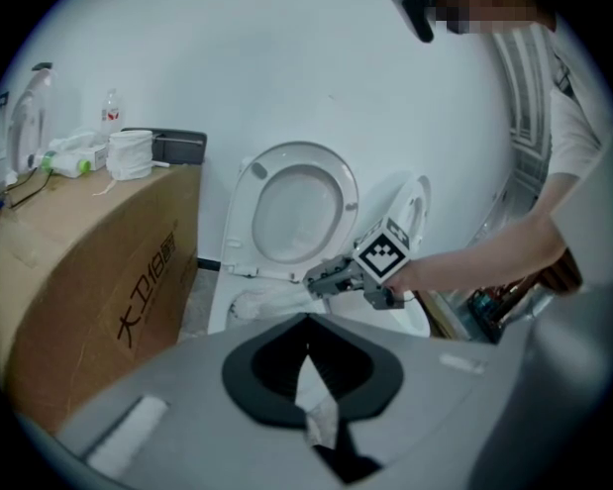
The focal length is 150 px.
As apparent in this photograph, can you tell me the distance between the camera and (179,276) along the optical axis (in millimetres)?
504

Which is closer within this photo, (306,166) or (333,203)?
(306,166)

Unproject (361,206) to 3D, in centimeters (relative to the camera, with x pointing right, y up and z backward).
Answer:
(32.3, 22.4, -82.3)

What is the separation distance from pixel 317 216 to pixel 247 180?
0.700ft

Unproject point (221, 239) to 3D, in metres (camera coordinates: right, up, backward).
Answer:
(-0.457, 0.031, -0.736)

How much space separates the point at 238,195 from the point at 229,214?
53 mm

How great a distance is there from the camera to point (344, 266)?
28.5 centimetres

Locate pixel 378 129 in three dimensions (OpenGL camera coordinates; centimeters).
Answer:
(35.0, 55.6, -56.7)

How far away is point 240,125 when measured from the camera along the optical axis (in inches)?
17.72

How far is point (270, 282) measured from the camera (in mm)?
506

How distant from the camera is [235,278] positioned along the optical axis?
450mm

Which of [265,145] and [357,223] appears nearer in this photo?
[265,145]

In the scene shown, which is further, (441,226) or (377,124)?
(441,226)

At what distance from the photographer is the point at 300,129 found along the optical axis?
1.686ft

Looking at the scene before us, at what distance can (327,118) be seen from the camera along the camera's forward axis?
504mm

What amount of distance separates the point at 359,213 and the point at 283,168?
0.644 m

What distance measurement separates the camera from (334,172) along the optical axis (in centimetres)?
36.0

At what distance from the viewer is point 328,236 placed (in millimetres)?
469

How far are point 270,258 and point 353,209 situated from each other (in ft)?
0.964

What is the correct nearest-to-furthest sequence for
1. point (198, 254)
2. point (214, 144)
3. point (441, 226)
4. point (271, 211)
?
1. point (271, 211)
2. point (214, 144)
3. point (198, 254)
4. point (441, 226)

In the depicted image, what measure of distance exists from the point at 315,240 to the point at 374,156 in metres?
0.567

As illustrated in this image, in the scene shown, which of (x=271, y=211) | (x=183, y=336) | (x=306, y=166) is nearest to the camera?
(x=306, y=166)

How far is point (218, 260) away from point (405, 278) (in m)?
0.914
